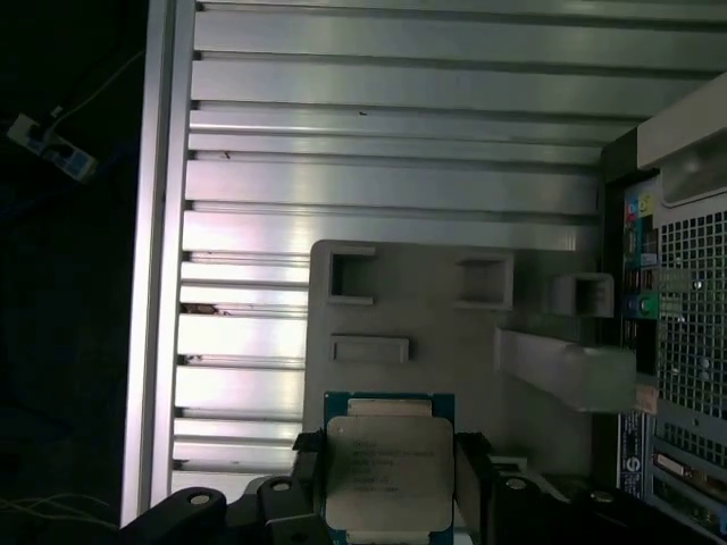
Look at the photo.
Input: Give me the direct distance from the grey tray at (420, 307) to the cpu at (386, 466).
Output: ~200 millimetres
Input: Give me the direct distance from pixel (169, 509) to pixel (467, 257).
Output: ~249 millimetres
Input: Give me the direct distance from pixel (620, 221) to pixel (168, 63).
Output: ~366 millimetres
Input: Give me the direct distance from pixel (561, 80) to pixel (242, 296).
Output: ~302 millimetres
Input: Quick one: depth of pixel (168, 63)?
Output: ~350 millimetres
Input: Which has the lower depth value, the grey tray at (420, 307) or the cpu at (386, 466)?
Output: the cpu
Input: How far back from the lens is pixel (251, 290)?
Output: ~345 millimetres
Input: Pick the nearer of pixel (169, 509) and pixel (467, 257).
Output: pixel (169, 509)
